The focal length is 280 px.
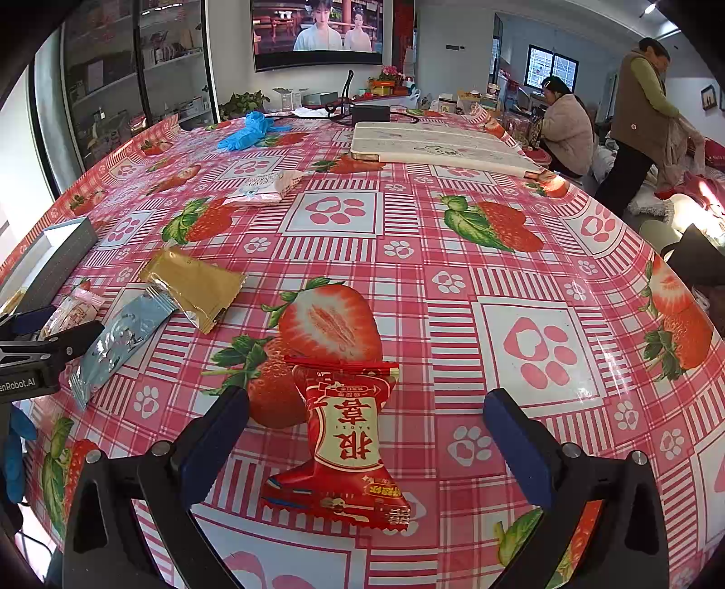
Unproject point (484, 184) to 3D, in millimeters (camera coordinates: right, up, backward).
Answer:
(126, 133, -257)

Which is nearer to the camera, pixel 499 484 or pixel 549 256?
pixel 499 484

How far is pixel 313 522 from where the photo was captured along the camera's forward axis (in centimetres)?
7.9

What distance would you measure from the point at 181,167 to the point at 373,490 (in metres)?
0.485

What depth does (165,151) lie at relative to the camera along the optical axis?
448mm

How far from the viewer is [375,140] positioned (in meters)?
0.312

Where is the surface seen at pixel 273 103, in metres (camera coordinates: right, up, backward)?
(-0.766, 1.710, -1.762)

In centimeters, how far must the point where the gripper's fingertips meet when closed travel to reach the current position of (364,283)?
5.9

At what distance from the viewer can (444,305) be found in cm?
14.7

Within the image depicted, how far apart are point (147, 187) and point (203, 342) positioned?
13.99 inches

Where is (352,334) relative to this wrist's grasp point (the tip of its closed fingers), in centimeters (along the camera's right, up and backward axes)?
(-0.8, 2.4, -0.6)

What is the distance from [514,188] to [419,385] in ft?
0.852

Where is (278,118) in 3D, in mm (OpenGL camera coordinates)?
(-189, 414, -481)

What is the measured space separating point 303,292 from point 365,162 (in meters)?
0.208

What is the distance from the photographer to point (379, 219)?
0.200 m

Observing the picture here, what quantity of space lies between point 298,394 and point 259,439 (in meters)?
0.026

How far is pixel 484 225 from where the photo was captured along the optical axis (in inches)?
7.80

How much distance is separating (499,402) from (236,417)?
0.323 ft

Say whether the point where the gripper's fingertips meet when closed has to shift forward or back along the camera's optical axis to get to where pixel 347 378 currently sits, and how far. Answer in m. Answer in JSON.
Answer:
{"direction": "back", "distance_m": 0.032}

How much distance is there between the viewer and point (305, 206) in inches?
8.38

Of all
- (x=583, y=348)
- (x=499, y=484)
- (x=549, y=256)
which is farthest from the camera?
(x=549, y=256)

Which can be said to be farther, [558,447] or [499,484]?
[499,484]

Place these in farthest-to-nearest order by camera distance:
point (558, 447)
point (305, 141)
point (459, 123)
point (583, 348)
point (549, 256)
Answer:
point (459, 123), point (305, 141), point (549, 256), point (583, 348), point (558, 447)

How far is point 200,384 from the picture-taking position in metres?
0.114

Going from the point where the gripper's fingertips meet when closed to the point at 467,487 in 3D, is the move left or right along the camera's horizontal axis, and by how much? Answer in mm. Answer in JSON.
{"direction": "right", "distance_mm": 38}

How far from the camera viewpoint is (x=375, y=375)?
4.04 inches

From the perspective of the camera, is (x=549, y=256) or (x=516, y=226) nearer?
(x=549, y=256)
